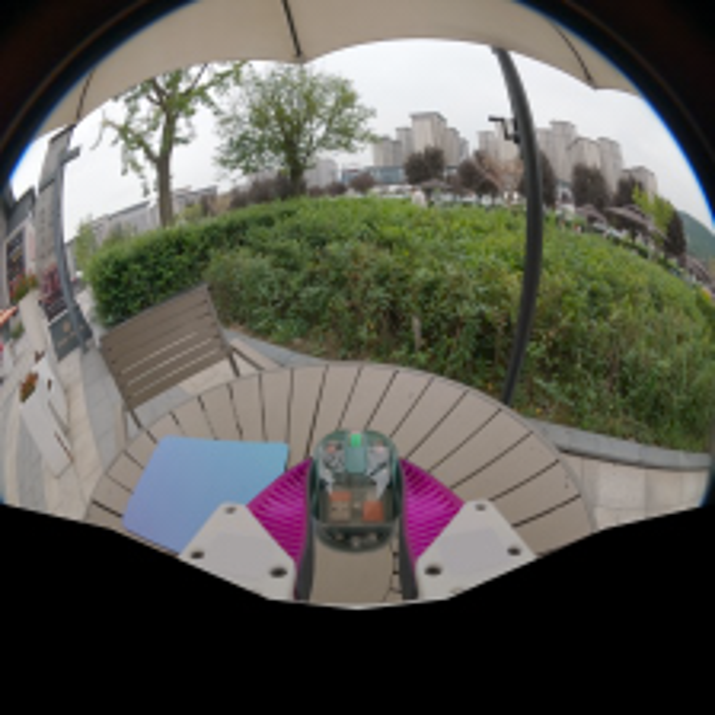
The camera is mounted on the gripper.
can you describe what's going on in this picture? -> a gripper with magenta fingers is over a slatted outdoor table, holding or hovering right by a see-through, mouse-shaped gadget, with a flat blue sheet off to the left. there's a slatted seat next to the table and a big green hedge behind it. further back you can see trees and tall buildings under a grey sky.
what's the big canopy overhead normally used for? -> it's for keeping sun and rain off the people sitting under it.
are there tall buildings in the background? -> yep, there's a bunch of them past the hedge.
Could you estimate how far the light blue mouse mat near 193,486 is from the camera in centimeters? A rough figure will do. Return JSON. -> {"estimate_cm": 33}
